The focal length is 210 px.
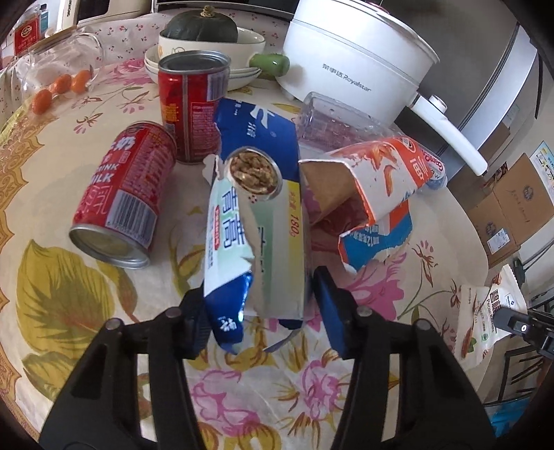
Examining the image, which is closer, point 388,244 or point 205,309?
point 205,309

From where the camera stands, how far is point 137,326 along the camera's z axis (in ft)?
0.223

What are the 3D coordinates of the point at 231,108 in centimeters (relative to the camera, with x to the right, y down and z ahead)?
(-2.2, -6.7, 11.8)

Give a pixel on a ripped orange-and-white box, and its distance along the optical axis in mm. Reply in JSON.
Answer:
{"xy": [374, 187], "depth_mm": 99}

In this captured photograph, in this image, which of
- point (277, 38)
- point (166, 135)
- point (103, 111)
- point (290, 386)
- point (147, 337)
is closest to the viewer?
point (147, 337)

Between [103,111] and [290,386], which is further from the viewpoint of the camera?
[103,111]

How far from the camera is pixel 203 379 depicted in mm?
89

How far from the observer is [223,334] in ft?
0.252

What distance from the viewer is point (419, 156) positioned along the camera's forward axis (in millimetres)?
145

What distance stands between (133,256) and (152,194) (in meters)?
0.038

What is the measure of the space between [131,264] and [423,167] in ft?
0.757

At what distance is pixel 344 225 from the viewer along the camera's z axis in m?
0.171

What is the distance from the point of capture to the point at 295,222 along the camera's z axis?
0.332 ft

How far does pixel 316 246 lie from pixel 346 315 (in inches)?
3.20

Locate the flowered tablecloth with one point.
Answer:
(87, 277)

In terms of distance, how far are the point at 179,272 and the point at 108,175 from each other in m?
0.071

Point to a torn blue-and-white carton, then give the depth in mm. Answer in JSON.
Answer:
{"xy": [258, 222], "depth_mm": 92}

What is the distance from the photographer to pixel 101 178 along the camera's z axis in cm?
8.4

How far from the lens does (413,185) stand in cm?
12.3

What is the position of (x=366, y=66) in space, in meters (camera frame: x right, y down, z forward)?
(0.115, -0.176, 0.181)

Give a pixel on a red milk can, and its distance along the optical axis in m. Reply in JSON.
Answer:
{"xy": [121, 197], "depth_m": 0.084}
